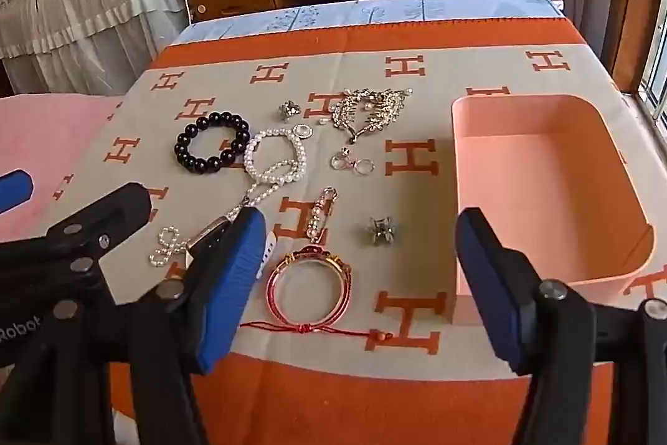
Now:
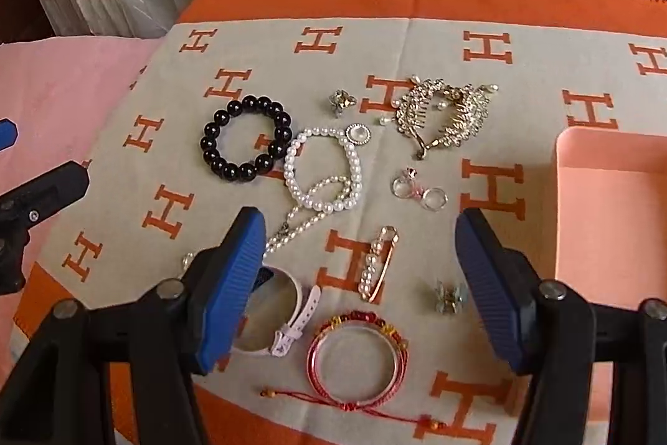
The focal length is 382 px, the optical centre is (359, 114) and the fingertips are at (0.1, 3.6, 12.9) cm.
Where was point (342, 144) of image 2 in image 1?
[290, 138]
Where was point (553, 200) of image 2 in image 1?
[454, 153]
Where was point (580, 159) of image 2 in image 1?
[479, 126]
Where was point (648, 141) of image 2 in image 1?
[537, 101]
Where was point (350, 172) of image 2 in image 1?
[297, 156]
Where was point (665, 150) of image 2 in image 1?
[553, 107]
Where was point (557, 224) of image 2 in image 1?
[456, 170]
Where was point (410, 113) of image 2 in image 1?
[343, 113]
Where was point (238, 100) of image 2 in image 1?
[205, 117]
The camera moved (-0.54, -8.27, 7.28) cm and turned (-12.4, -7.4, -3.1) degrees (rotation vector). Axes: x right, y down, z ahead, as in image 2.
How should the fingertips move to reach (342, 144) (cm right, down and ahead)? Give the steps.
Match in image 1: (290, 138)
Lens distortion: small
Corrected for the turn = (290, 138) rotated by (12.4, 7.4, 3.1) degrees = (341, 53)
Disparity in y = 53 - 144 = -91 px
Pixels from centre = 53 - 114 = -61 px
Depth = (focal length * move down - pixels from centre * move ahead) / disparity = (382 * (-8.27) - (-61) * 7.28) / (-91) = (-3159.14 - (-444.08)) / (-91) = -2715.06 / (-91) = 29.8 cm
Right of the camera = (x - centre x) * depth / focal length = (342 - 359) * 29.8 / 382 = -1.3 cm
Down from the camera = (y - centre y) * depth / focal length = (144 - 114) * 29.8 / 382 = 2.3 cm
Offset = (right, down, depth) - fingertips = (-1.3, 2.3, 29.8) - (0.1, 3.6, 12.9) = (-1.4, -1.3, 16.9) cm
If I closed now, would that point be between the fingertips? no
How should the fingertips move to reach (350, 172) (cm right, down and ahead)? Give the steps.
Match in image 1: (297, 156)
Lens distortion: small
Corrected for the turn = (297, 156) rotated by (12.4, 7.4, 3.1) degrees = (347, 71)
Disparity in y = 71 - 172 = -101 px
Pixels from centre = 71 - 114 = -43 px
Depth = (focal length * move down - pixels from centre * move ahead) / disparity = (382 * (-8.27) - (-43) * 7.28) / (-101) = (-3159.14 - (-313.04)) / (-101) = -2846.1 / (-101) = 28.2 cm
Right of the camera = (x - centre x) * depth / focal length = (350 - 359) * 28.2 / 382 = -0.7 cm
Down from the camera = (y - centre y) * depth / focal length = (172 - 114) * 28.2 / 382 = 4.3 cm
Offset = (right, down, depth) - fingertips = (-0.7, 4.3, 28.2) - (0.1, 3.6, 12.9) = (-0.8, 0.7, 15.3) cm
If I closed now, would that point be between the fingertips? no
